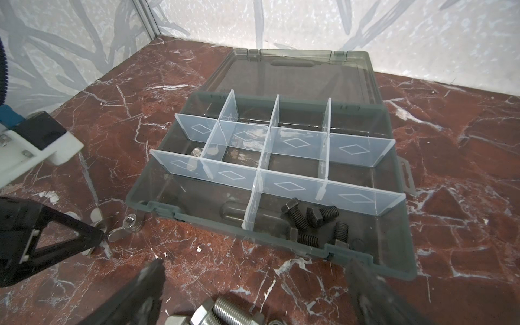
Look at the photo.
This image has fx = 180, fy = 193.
Which lateral direction should the end effector move to line up with the black screw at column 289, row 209?
Right
What's the horizontal direction, as seen in this image, that the silver bolt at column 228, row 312 should be moved to line up with the gripper?
Right
Is it true that advancing the gripper 3in would make its fingertips undershoot the silver bolt?
Nope
In screen terms, is the silver bolt up or down from the black screw?
Down
